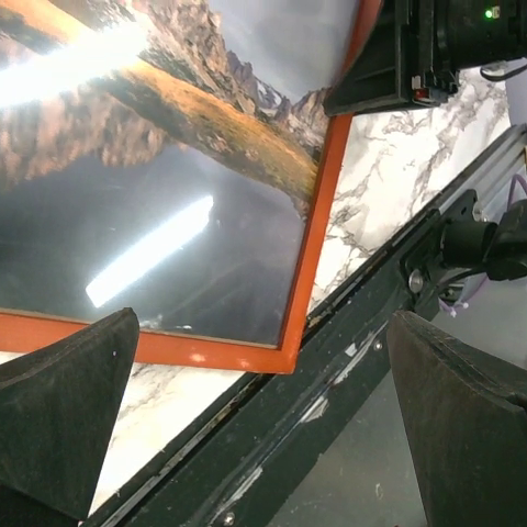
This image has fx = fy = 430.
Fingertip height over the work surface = 0.18 m.
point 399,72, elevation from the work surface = 0.09 m.
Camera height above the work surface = 0.30 m.
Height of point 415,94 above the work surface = 0.10 m.
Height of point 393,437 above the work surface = 0.00 m.
